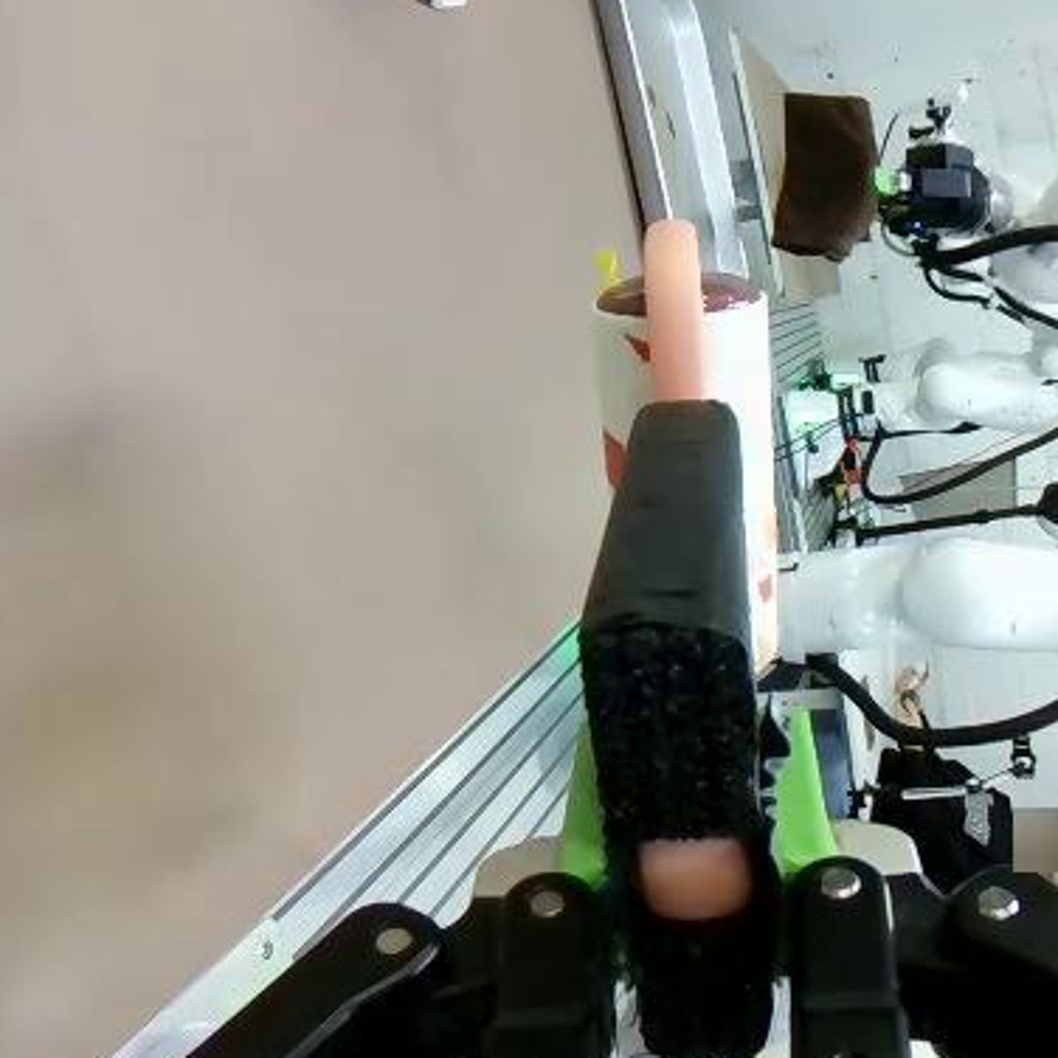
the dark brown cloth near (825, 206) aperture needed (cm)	8
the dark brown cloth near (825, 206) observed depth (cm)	88
